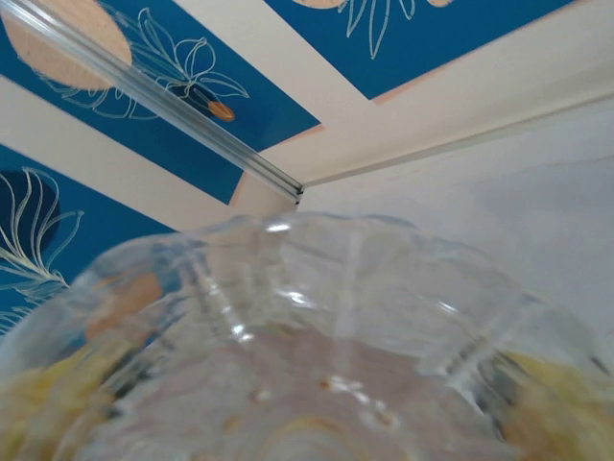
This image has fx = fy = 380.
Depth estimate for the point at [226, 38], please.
~0.59 m
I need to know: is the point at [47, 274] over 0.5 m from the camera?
yes
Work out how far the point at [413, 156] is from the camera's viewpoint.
~0.66 m
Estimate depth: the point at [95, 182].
~0.73 m
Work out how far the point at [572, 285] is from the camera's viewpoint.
~0.37 m
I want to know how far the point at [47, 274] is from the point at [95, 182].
~0.19 m
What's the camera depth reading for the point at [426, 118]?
~0.59 m
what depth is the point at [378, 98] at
~0.59 m
